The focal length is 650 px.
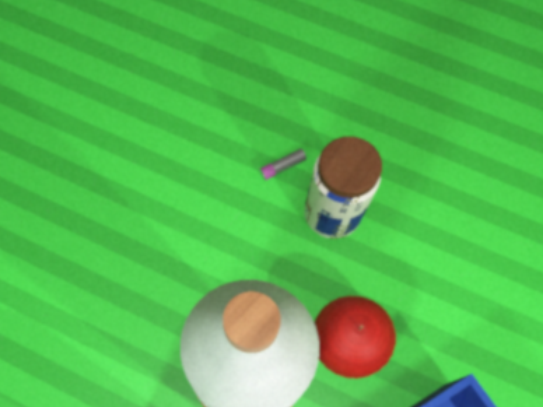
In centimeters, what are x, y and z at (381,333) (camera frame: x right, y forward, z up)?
(9.7, 58.2, -11.6)

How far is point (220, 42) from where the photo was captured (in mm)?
771

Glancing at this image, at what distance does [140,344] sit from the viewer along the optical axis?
633 mm

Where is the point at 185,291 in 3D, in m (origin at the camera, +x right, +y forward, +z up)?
(-0.088, 0.656, -0.090)

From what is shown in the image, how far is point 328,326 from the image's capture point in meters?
0.587

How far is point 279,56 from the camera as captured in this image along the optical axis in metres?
0.767

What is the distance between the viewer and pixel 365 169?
1.920 feet

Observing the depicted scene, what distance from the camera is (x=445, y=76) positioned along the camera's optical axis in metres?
0.766

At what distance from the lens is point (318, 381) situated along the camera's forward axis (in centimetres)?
62.9

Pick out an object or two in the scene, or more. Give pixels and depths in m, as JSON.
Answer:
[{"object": "jar", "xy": [342, 186], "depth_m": 0.578}, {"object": "bottle", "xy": [249, 354], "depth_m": 0.346}, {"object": "battery", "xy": [283, 164], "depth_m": 0.700}]

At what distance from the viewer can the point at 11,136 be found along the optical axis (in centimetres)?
71.4
